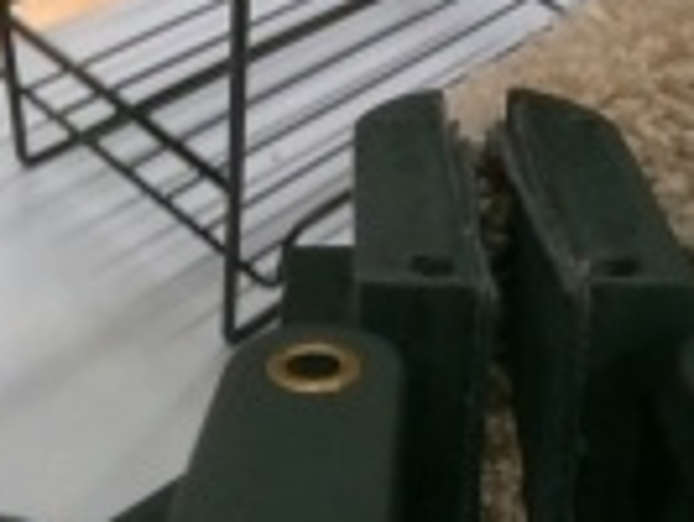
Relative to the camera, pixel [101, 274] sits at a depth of 0.361m.
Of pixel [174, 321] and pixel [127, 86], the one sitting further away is pixel [127, 86].
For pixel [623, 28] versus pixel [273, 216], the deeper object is pixel [273, 216].
